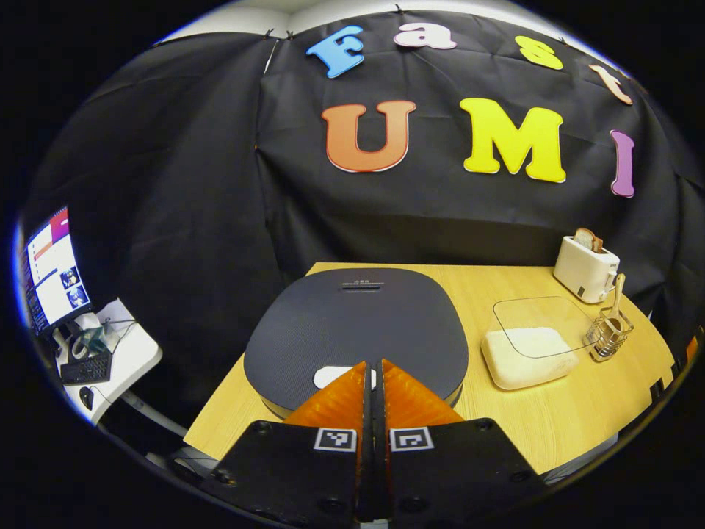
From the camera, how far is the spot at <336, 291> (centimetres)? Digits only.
26.5
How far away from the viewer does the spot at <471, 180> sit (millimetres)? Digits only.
580
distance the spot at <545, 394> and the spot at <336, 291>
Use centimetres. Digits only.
37.2
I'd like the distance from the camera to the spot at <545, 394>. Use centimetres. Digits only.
21.3
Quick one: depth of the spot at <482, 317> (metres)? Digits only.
0.454
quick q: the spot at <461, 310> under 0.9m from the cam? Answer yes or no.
yes
